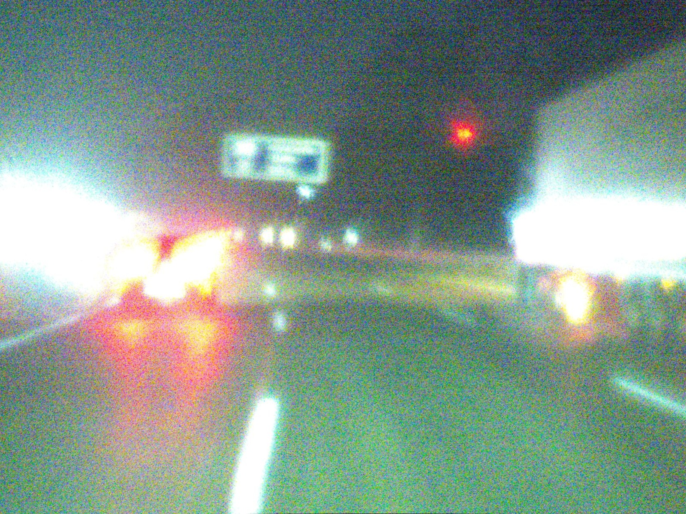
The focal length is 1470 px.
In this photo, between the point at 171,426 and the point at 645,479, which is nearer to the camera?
the point at 645,479

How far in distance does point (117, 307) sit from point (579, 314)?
886 cm

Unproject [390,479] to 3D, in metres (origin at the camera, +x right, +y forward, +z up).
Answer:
(0.31, 9.47, -1.43)

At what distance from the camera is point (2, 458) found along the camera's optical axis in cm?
1025

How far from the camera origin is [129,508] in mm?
8451

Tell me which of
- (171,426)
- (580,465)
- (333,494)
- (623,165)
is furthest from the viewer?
(623,165)

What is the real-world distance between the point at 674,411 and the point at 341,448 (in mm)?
3934

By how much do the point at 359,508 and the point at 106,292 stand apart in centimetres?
2001

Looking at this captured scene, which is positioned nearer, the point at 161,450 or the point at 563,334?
the point at 161,450

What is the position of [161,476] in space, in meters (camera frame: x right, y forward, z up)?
(-1.18, 9.59, -1.42)

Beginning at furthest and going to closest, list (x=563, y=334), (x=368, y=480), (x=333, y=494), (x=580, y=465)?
1. (x=563, y=334)
2. (x=580, y=465)
3. (x=368, y=480)
4. (x=333, y=494)

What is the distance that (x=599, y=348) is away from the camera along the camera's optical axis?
24.4 m

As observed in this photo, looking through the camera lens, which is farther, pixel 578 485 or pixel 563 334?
pixel 563 334

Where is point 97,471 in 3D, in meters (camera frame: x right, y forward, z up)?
(-1.65, 9.95, -1.44)

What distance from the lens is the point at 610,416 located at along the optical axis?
1272 centimetres

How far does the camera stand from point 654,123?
20.1m

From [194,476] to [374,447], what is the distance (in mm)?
1857

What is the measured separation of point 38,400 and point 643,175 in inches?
401

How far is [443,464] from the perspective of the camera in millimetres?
10041

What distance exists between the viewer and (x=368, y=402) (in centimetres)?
1385

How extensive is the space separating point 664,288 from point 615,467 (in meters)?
9.75

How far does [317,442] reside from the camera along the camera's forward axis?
11.0 m

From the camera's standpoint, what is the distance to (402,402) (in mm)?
14233
